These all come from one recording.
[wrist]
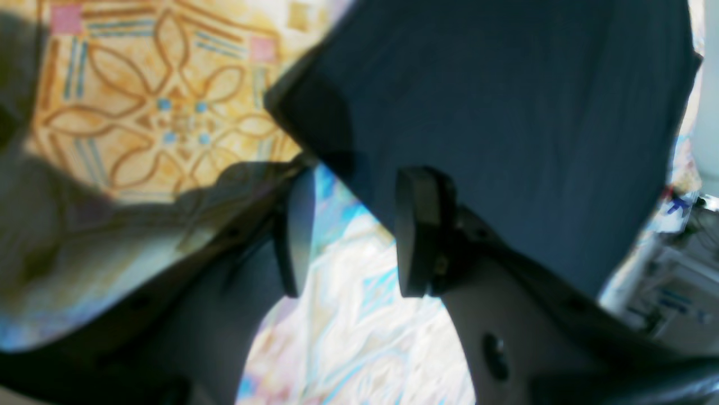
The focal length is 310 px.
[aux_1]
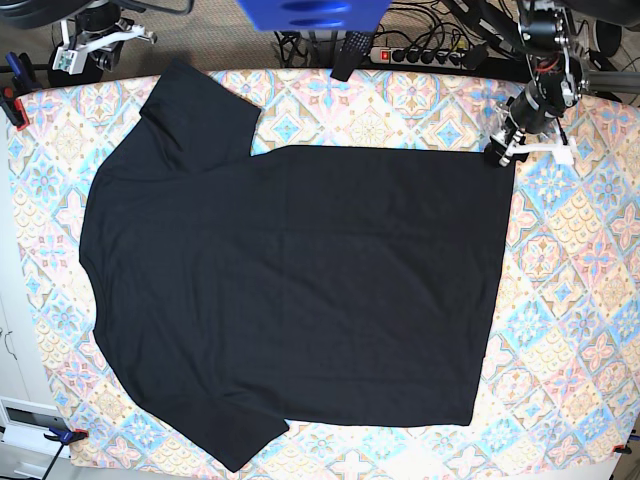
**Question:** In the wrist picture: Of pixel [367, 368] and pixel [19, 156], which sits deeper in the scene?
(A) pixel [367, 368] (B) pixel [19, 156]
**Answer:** A

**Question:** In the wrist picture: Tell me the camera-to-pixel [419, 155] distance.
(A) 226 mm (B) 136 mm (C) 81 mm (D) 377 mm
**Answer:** B

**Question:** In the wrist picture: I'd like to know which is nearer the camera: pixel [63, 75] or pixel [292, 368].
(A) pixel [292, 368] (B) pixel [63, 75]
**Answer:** B

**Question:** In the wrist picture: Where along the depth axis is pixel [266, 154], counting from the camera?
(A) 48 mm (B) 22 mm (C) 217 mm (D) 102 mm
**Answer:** D

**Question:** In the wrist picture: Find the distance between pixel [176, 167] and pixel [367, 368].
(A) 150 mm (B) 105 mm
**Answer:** A

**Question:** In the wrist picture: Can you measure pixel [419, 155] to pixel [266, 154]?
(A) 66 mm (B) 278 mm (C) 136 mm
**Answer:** A

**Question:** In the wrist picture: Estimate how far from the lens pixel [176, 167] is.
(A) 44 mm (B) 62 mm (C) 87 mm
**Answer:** C

